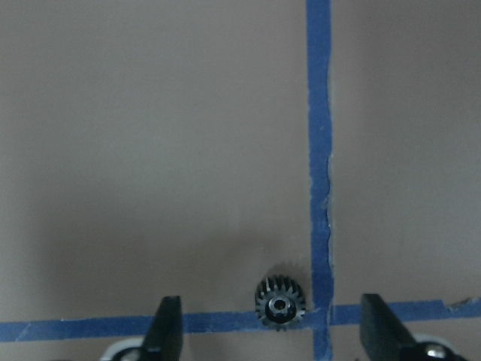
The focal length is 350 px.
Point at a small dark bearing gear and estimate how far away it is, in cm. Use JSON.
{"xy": [279, 296], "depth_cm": 15.5}
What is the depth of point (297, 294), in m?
0.156
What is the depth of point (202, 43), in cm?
13.7
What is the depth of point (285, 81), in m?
0.140
